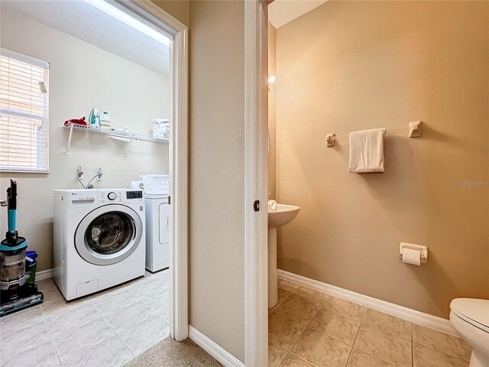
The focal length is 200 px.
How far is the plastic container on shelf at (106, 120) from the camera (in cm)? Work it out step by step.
Edges: (105, 111), (105, 128)
True size ≈ 19.0 cm
Apparent size = 128 - 111 = 17 px
Depth = focal length · true size / apparent size = 200 · 19.0 / 17 = 223.5 cm
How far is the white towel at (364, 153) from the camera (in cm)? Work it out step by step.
Edges: (367, 129), (367, 172)
True size ≈ 34.2 cm
Apparent size = 172 - 129 = 43 px
Depth = focal length · true size / apparent size = 200 · 34.2 / 43 = 159.1 cm
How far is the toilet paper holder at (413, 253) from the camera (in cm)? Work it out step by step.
Edges: (399, 253), (428, 253)
True size ≈ 20.6 cm
Apparent size = 428 - 399 = 29 px
Depth = focal length · true size / apparent size = 200 · 20.6 / 29 = 142.1 cm
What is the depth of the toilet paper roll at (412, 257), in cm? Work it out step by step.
Edges: (401, 257), (420, 257)
True size ≈ 13.4 cm
Apparent size = 420 - 401 = 19 px
Depth = focal length · true size / apparent size = 200 · 13.4 / 19 = 141.1 cm
